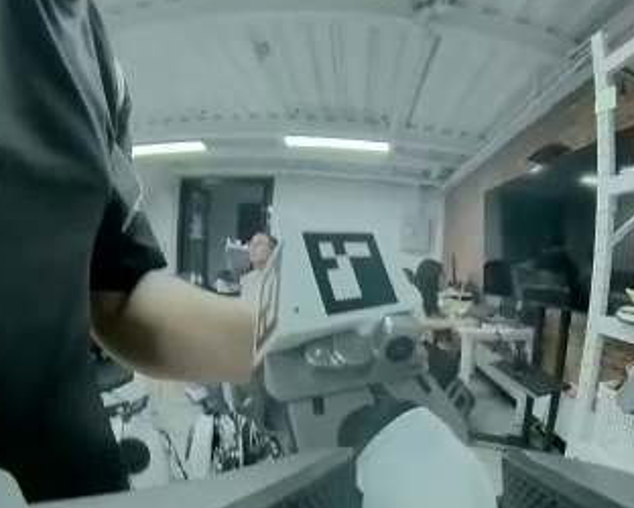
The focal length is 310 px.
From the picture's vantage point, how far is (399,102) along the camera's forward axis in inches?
118.79

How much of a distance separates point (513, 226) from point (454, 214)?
300.4 cm

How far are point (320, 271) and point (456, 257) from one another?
14.021 feet

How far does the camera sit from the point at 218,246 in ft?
16.677

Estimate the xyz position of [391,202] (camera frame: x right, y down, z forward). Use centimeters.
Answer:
(114.8, -85.3, 487.4)

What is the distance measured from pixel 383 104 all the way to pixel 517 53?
148.5 centimetres

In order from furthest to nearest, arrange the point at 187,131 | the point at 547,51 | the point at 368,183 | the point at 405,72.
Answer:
the point at 368,183, the point at 187,131, the point at 405,72, the point at 547,51

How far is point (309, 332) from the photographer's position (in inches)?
5.97

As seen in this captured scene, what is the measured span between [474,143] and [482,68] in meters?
1.426

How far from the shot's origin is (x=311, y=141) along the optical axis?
3411 millimetres

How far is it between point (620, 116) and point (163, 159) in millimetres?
5452

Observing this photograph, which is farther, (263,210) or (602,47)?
(263,210)

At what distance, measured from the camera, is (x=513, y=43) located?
152.4 cm

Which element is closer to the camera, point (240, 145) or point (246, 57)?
point (246, 57)

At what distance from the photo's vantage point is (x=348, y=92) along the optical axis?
2.988 m

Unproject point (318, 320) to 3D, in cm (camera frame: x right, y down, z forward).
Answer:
(0.0, 3.2, 15.3)

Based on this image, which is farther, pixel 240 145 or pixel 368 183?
pixel 368 183

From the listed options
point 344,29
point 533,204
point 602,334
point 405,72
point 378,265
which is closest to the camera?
point 378,265

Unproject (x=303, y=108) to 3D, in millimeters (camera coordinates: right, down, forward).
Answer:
(-208, -1604, 3442)

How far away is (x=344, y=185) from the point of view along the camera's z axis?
4994 mm

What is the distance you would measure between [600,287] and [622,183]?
12.18 inches

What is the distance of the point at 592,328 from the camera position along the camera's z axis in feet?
2.045

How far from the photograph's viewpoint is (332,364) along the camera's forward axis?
158 mm
